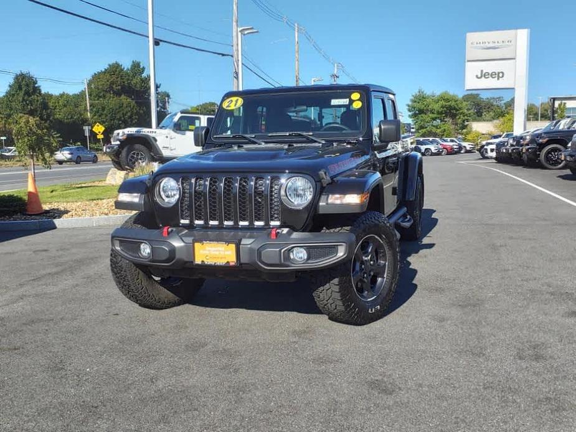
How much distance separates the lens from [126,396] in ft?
10.5

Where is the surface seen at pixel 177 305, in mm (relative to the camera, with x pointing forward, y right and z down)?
(4863, -969, 781)

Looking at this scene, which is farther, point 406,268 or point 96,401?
point 406,268

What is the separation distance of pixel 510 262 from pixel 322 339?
317 cm

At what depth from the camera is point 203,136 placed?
5.61m

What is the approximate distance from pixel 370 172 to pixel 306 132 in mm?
1044

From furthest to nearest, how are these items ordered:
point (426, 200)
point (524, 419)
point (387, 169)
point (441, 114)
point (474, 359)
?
point (441, 114) > point (426, 200) > point (387, 169) > point (474, 359) > point (524, 419)

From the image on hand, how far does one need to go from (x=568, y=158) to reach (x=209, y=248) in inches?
554

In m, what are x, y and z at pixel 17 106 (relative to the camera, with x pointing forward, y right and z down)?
(64.75, -31.45, -12.79)

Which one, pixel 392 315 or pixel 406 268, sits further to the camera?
pixel 406 268

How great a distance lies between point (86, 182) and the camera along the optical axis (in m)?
19.8

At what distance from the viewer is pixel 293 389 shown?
3.24 meters

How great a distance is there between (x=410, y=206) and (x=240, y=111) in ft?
8.31

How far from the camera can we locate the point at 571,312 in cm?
445

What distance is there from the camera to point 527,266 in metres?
6.03

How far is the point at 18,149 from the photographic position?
1416 centimetres

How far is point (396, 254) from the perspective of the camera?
4480 mm

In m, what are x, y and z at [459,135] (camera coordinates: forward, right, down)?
(77.94, 23.99, -11.29)

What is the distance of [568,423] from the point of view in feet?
9.14

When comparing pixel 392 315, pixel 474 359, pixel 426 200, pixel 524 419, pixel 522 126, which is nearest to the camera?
pixel 524 419

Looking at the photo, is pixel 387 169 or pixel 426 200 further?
pixel 426 200

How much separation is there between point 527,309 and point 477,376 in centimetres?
149

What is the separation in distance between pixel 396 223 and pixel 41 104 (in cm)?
6927
